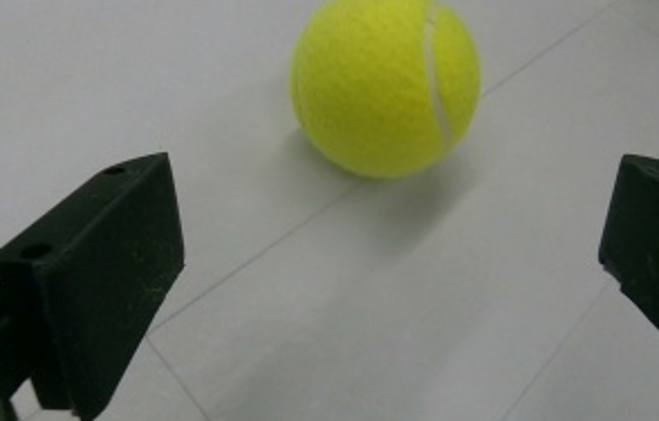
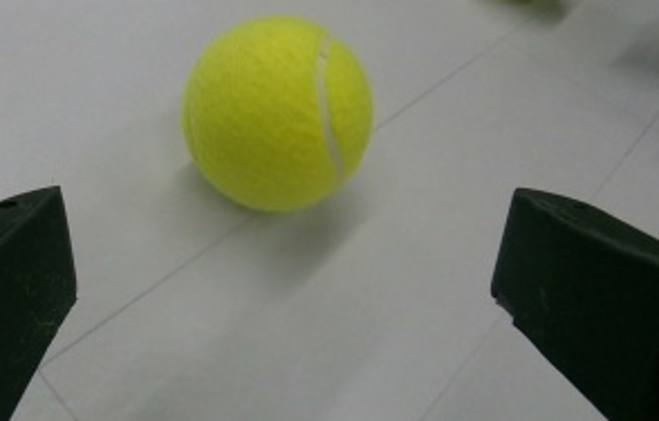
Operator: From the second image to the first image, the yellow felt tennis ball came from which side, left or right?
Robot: Left
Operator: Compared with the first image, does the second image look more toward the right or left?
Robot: Right
